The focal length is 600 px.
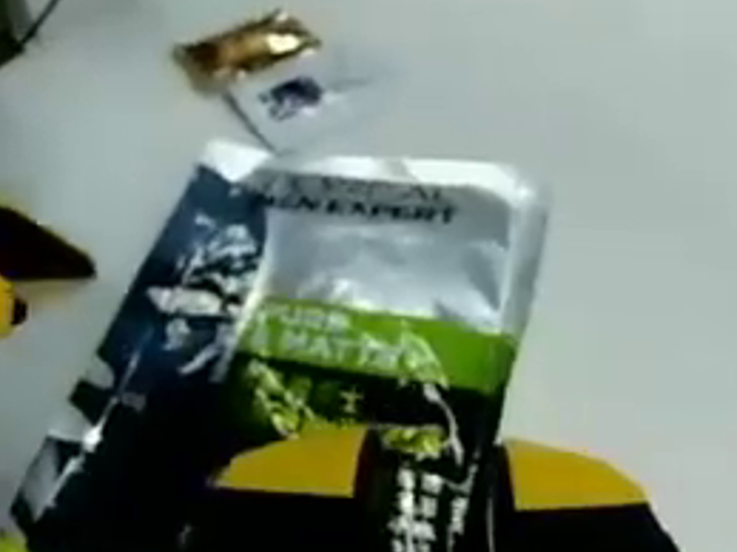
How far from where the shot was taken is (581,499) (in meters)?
0.085

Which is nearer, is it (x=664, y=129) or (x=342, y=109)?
(x=664, y=129)

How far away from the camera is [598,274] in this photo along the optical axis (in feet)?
0.517

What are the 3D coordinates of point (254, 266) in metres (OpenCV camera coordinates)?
(-0.033, -0.002, 0.175)

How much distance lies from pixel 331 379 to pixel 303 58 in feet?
0.555

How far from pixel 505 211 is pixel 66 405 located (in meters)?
0.139

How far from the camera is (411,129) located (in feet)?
0.699

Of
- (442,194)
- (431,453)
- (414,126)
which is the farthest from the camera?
(414,126)

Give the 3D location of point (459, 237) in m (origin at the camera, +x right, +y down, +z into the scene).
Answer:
(0.026, -0.011, 0.173)

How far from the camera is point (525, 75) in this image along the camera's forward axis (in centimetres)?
22.9

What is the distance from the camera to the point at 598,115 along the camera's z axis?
0.675ft

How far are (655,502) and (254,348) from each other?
102 millimetres

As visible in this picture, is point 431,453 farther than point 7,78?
No

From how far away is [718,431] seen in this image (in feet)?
0.394

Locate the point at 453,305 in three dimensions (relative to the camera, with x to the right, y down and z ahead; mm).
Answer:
(22, 8, 157)

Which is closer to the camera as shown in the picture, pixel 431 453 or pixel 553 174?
pixel 431 453

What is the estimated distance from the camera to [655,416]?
12.7 centimetres

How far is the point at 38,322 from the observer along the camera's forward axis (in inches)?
6.72

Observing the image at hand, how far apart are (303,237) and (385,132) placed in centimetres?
5.8

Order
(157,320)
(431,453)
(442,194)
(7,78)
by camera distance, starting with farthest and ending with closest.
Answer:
(7,78), (442,194), (157,320), (431,453)

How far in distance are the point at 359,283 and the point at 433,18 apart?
0.171 meters

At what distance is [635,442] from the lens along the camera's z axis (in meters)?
0.124

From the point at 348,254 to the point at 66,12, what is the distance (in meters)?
1.630
